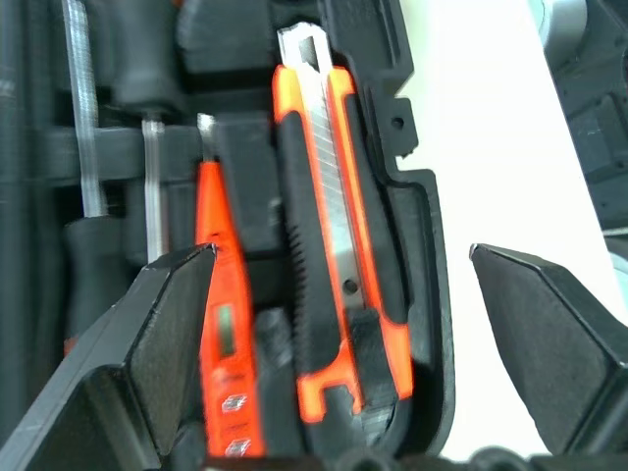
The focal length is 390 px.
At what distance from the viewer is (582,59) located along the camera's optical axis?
0.927ft

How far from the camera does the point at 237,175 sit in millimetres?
141

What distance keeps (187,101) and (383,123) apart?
77 millimetres

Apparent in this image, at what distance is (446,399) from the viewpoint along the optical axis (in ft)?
0.414

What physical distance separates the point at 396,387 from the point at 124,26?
16.5 cm

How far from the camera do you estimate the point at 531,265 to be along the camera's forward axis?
0.259ft

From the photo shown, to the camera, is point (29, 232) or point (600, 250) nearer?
point (29, 232)

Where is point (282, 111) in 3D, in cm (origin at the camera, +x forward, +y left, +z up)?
(14.2, 1.2, 4.8)

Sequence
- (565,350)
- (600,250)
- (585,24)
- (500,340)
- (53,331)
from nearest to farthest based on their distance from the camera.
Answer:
(565,350) < (500,340) < (53,331) < (600,250) < (585,24)

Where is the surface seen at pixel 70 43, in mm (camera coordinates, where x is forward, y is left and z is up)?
(147, 95, 76)

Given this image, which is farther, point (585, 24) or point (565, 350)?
point (585, 24)

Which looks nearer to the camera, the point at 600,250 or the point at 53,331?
the point at 53,331

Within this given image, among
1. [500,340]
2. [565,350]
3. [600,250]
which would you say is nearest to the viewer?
[565,350]

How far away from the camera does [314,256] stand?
0.131m

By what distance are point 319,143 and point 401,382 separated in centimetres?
8.7

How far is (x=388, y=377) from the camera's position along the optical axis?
12.6cm

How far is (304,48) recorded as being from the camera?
0.154 metres

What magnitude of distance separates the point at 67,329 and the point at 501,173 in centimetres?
18.4

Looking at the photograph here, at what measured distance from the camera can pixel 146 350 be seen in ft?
0.211

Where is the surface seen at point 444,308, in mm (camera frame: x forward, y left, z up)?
(131, -44, -23)

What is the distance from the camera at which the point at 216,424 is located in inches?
5.04

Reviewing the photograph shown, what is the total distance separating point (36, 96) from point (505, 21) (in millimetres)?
207

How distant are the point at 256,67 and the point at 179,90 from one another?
3.2 centimetres
